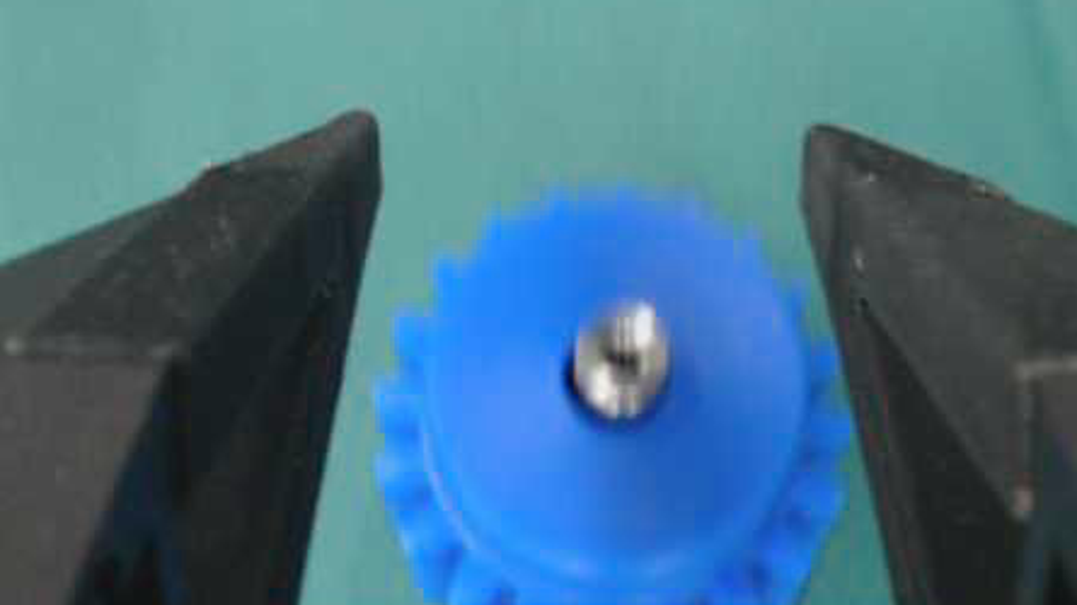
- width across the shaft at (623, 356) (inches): 0.5
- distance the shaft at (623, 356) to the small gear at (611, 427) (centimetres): 0.9
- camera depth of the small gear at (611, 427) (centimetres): 19.5
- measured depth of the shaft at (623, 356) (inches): 7.7
